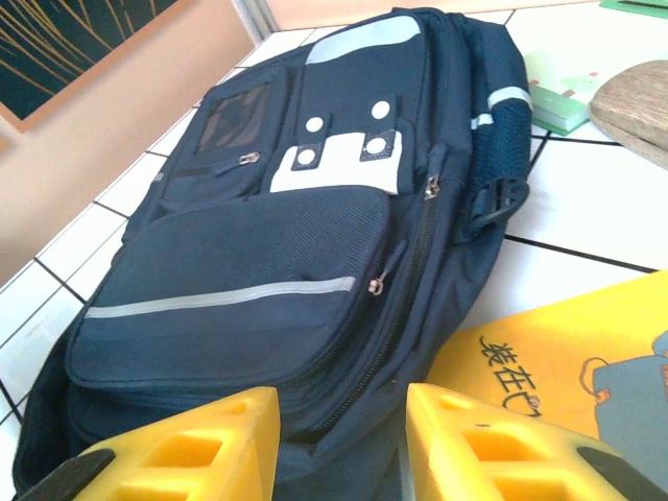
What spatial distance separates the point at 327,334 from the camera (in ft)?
0.643

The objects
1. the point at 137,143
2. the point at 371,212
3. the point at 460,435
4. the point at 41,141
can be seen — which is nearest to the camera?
the point at 460,435

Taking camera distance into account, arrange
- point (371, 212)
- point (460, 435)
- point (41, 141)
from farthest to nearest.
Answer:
point (41, 141) → point (371, 212) → point (460, 435)

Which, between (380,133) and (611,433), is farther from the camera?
(380,133)

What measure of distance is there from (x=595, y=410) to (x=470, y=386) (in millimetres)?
56

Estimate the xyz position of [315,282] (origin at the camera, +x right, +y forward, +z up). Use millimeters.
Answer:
(-10, 227, -15)

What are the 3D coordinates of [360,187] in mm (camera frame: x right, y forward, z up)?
(18, 275, 45)

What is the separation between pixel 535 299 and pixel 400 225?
0.298 feet

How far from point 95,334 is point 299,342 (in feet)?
0.584

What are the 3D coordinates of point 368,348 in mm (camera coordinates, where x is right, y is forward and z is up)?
(17, 195, -44)

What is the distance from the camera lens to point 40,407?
0.889ft

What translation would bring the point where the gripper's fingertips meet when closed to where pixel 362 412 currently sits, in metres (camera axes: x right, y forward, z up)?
(0.010, 0.082, -0.033)

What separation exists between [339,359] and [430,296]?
5.5cm

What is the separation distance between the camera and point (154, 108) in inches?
24.25

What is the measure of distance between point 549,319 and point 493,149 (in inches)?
4.14

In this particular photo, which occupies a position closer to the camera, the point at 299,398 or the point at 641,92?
the point at 299,398

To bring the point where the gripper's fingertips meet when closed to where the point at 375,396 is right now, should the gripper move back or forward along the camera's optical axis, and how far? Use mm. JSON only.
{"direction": "forward", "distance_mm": 87}

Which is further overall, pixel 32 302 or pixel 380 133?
pixel 32 302

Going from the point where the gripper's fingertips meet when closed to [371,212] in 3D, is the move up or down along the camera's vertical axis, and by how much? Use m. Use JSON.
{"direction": "up", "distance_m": 0.060}

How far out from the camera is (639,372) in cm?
18.8

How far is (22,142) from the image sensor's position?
1.674ft

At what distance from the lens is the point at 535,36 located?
401 millimetres

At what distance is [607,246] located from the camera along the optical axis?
24.5cm

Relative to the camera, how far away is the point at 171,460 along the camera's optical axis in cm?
7.1

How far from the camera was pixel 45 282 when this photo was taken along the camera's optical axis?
18.53 inches

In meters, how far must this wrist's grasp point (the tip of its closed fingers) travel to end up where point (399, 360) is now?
0.101

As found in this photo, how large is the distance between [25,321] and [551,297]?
1.637ft
